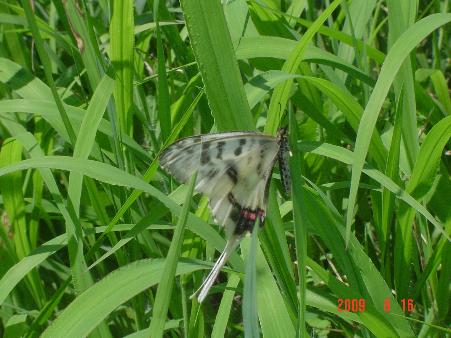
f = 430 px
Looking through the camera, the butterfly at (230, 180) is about 124 mm away.
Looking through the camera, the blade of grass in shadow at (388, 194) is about 131 mm away.
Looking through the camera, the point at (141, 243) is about 149 mm away.
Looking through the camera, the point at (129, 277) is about 107 mm away.
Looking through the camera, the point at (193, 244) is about 142 mm away.
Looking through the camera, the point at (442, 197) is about 147 mm away.
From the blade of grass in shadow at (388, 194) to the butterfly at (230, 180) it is 49 mm.
